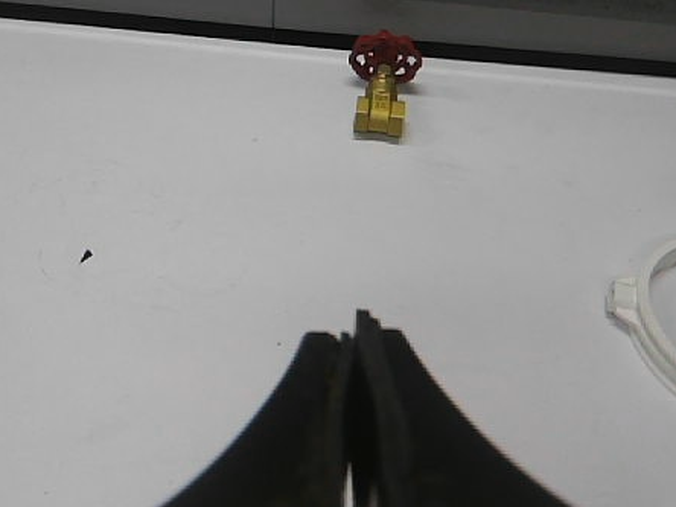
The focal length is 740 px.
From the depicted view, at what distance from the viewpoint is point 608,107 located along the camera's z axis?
55.1 centimetres

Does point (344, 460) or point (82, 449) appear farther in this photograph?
point (82, 449)

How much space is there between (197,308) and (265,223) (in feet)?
0.239

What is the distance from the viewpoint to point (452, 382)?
39.0 cm

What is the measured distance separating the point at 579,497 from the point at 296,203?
0.229 meters

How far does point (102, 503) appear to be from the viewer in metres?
0.339

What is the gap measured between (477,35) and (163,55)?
240 millimetres

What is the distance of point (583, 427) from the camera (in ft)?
1.242

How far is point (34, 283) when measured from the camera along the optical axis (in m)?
0.413

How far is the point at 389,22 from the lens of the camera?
56.4cm

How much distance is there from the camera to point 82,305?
40.6 cm

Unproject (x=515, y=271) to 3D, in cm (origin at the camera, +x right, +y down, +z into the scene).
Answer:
(10.5, 1.1, 44.2)

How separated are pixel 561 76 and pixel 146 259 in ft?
1.135

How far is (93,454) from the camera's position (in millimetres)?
353

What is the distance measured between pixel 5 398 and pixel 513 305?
26.8cm

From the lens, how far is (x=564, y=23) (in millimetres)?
554

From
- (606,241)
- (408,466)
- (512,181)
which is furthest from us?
(512,181)

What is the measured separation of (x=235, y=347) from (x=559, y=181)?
9.66 inches

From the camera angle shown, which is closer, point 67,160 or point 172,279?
point 172,279

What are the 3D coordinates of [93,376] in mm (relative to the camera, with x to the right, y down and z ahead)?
(-121, 61, 378)

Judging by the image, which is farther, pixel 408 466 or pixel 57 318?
pixel 57 318

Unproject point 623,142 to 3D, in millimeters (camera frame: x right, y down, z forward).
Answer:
(203, -79, 525)

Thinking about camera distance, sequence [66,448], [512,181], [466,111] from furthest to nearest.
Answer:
[466,111]
[512,181]
[66,448]
